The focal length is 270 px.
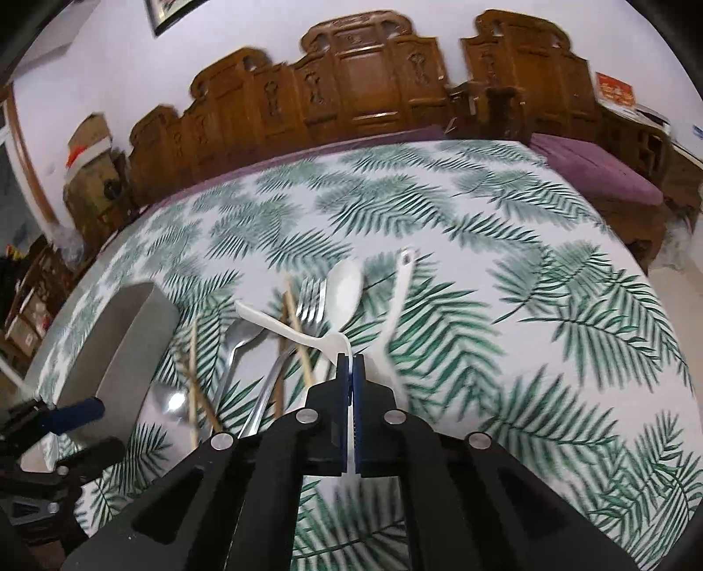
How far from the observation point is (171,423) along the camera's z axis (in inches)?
7.18

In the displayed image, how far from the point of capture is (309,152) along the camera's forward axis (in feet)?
3.581

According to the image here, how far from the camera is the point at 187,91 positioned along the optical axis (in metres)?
1.029

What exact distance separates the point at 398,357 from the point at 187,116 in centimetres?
176.1

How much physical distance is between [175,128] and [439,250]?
1.785 m

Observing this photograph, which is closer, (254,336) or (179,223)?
(254,336)

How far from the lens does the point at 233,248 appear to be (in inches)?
14.10

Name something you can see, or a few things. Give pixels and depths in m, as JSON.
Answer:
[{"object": "white plastic utensil", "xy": [281, 326], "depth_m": 0.200}]

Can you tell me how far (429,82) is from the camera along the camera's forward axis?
2.844ft

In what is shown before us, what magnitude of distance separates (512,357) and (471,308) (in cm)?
5.4

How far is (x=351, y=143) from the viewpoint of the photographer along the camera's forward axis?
102.1cm

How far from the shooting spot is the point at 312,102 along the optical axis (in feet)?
3.348

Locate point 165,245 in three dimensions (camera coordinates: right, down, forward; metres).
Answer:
(-0.391, -0.107, 0.471)

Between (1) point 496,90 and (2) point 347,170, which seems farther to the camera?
(1) point 496,90

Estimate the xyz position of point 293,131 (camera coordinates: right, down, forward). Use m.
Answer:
(-0.273, -0.798, 1.113)

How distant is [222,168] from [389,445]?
160.6cm

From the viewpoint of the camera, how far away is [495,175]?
35.4 centimetres

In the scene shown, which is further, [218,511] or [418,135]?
[418,135]
